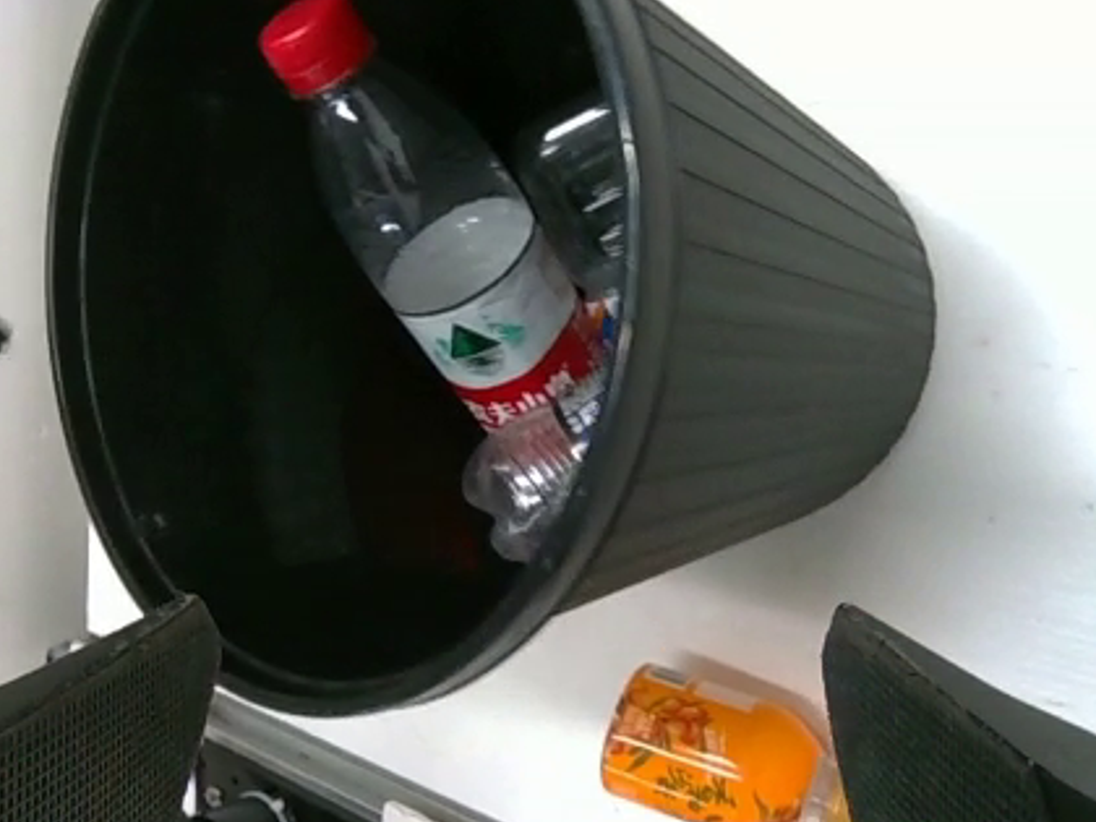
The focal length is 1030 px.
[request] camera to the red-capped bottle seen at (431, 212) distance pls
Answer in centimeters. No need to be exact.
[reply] 35
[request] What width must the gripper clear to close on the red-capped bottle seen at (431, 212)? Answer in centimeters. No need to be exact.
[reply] 6
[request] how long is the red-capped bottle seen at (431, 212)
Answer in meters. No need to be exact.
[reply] 0.16
